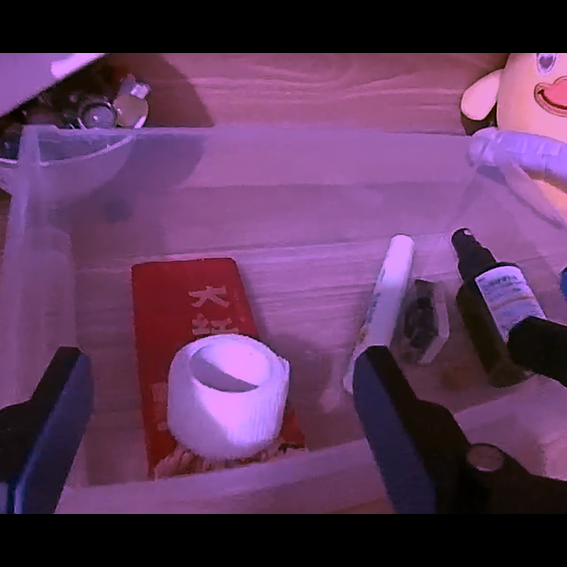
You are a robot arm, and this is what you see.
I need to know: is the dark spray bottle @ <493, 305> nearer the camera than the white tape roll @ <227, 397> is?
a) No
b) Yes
a

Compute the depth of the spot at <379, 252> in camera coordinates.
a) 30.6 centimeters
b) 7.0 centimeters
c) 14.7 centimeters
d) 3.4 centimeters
a

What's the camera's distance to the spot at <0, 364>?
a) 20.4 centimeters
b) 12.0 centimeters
b

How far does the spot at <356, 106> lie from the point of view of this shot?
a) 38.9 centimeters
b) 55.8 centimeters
a

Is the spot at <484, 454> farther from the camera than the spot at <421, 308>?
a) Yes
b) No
b

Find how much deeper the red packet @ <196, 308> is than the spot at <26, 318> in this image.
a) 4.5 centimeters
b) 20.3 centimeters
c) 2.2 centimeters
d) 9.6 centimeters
d

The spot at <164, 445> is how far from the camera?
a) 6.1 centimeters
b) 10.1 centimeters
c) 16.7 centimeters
c

